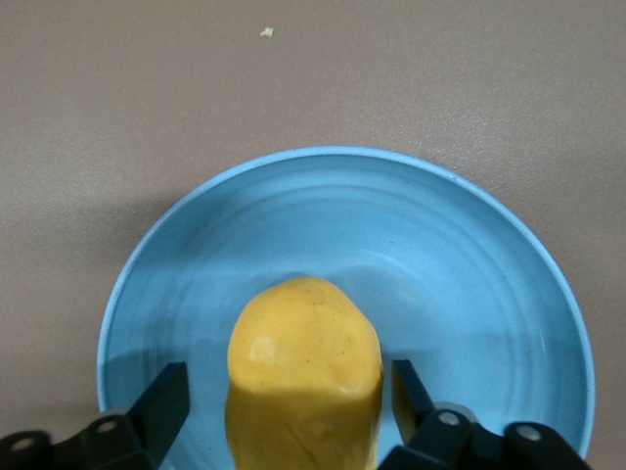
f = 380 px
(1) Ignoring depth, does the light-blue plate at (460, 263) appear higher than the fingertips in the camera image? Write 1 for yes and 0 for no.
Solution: 1.
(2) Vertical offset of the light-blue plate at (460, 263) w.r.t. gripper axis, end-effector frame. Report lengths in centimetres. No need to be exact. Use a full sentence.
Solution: To bring the jaws onto the light-blue plate at (460, 263) vertically in the wrist view, the gripper should travel 5 centimeters up.
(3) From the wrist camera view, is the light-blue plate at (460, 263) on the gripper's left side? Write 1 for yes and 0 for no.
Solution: 0
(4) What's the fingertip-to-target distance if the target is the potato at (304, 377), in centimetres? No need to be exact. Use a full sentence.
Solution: The distance separating the potato at (304, 377) from the fingertips is 4 centimeters.
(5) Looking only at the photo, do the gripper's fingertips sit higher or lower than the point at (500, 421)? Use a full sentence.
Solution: In the photo, the gripper's fingertips appear higher than the point at (500, 421).
